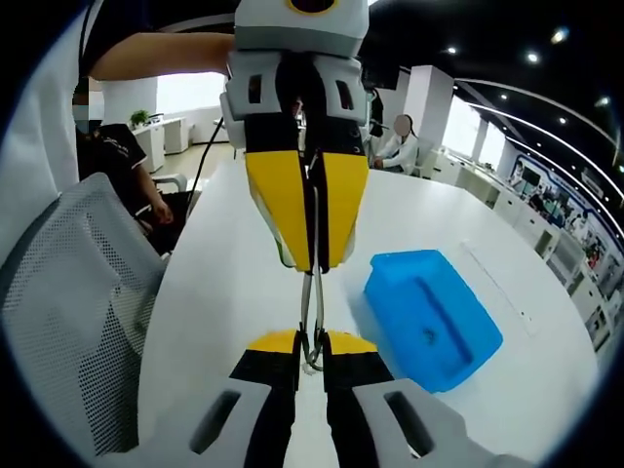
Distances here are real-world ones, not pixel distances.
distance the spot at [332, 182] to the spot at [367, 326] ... 185 millimetres
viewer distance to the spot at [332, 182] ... 79 millimetres
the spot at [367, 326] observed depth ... 211 millimetres
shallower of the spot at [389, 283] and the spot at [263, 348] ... the spot at [263, 348]
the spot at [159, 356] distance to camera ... 134 millimetres
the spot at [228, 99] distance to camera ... 75 millimetres
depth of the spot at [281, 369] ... 67 millimetres
